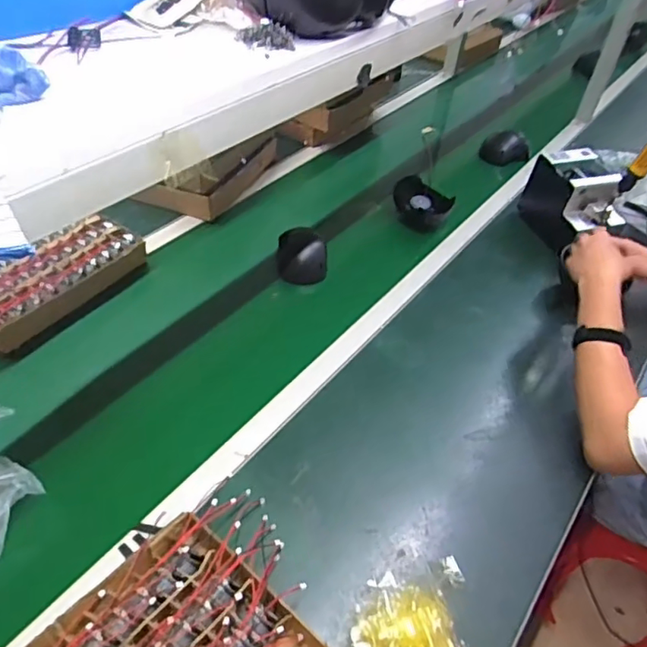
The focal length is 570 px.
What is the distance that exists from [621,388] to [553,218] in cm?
51.4

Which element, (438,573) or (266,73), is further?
(438,573)

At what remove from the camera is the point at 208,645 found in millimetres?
589

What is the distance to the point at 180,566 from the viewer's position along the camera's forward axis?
2.108 ft

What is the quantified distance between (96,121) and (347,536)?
22.41 inches

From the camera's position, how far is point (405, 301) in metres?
1.02

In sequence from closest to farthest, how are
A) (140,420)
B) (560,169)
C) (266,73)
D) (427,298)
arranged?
1. (266,73)
2. (140,420)
3. (427,298)
4. (560,169)

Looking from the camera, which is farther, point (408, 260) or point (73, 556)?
point (408, 260)

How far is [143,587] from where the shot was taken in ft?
2.04

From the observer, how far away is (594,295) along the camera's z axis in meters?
0.86

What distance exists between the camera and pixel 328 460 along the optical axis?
804mm

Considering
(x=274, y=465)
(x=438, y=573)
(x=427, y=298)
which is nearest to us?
(x=438, y=573)

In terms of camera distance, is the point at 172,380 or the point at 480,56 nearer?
the point at 172,380

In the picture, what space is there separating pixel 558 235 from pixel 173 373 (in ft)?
2.71

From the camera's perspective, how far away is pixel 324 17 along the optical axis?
1.785 ft

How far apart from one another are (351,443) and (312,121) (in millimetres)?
860

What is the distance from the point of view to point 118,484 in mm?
862

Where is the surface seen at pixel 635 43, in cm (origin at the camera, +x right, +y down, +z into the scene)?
(125.3, -112.5, 228.0)

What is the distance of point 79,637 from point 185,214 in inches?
31.04

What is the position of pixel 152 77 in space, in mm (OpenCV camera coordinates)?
(-150, -215, 496)

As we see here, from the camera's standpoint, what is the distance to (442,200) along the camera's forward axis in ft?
3.92

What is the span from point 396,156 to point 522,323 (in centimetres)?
83.4

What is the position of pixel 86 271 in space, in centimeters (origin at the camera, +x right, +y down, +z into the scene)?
(-40.5, -8.9, 96.8)
